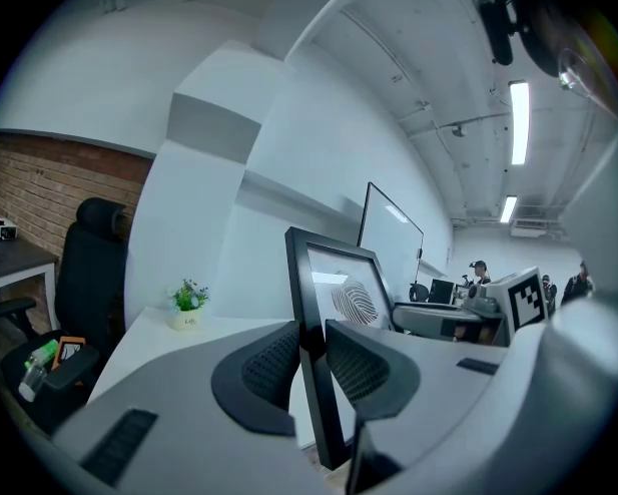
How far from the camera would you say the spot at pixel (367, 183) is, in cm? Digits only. 115.0
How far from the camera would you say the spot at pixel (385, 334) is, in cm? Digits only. 7.8
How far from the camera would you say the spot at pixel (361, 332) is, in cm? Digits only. 8.6
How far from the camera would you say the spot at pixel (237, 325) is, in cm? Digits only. 59.9
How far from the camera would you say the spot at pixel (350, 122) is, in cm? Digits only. 102.8
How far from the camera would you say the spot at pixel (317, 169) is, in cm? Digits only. 88.0
